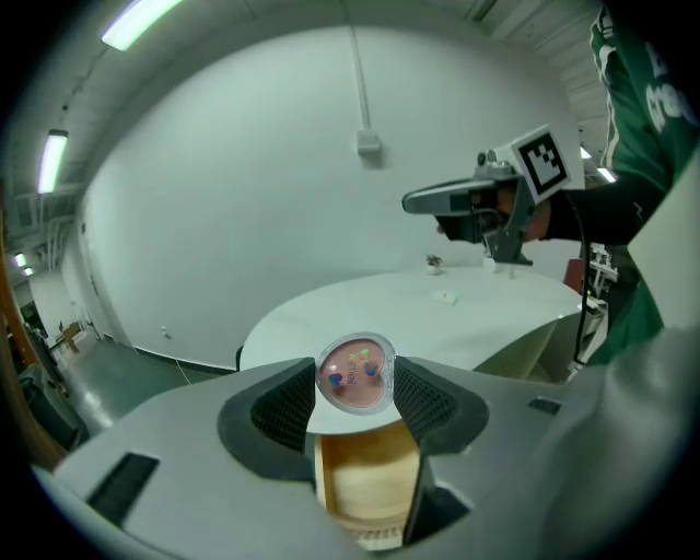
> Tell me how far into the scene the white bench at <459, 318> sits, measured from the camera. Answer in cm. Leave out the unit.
38.2
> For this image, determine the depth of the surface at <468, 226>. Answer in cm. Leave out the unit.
18.7
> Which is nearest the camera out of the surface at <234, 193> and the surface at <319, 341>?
surface at <319, 341>
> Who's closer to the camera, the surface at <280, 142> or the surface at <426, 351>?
surface at <426, 351>
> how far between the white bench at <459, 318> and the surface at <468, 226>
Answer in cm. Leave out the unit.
29.1
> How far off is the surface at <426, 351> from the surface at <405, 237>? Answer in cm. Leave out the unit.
54.4
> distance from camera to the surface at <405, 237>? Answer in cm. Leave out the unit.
72.4
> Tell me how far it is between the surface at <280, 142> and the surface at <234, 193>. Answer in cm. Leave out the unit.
31.6
